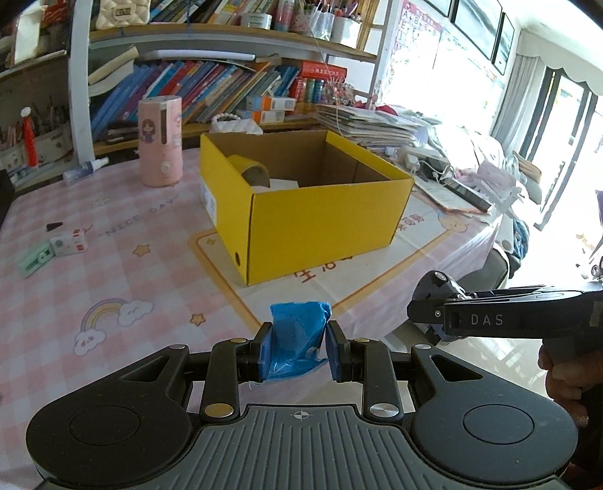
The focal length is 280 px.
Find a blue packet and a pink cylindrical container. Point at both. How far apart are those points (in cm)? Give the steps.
Blue packet: at (298, 323), depth ~ 13.5 cm
Pink cylindrical container: at (160, 114), depth ~ 37.9 cm
Offset in the image plane ~ 36.1 cm
Depth offset = 37.9 - 13.5 = 24.4 cm
Straight-line distance = sqrt(offset in the image plane**2 + depth offset**2) = sqrt(36.1**2 + 24.4**2) = 43.6 cm
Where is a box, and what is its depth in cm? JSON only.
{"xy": [346, 208], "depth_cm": 31.9}
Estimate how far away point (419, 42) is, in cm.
119.7
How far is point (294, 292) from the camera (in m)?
0.326
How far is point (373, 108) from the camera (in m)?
0.935
